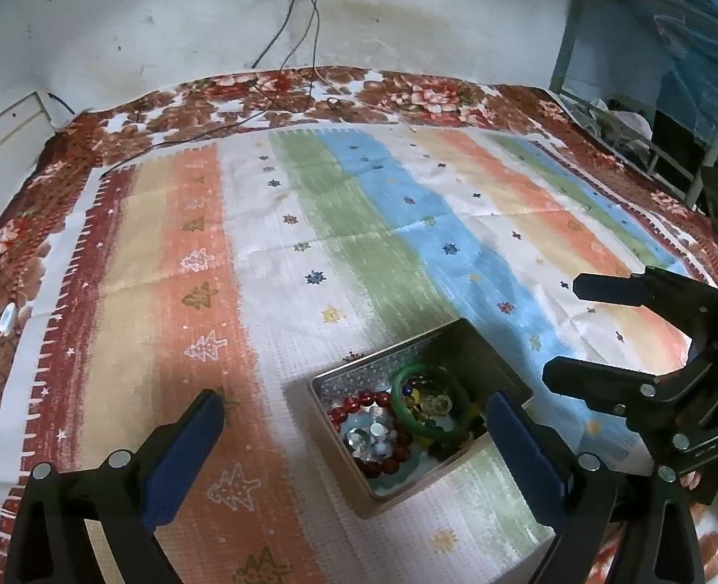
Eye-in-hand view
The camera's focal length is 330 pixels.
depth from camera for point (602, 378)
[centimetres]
10.1 centimetres
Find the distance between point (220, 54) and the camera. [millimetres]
784 millimetres
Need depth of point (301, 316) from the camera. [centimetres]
32.2 centimetres
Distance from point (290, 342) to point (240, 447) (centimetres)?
11.1 centimetres
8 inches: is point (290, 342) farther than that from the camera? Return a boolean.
true
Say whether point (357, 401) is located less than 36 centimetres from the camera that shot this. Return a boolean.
true
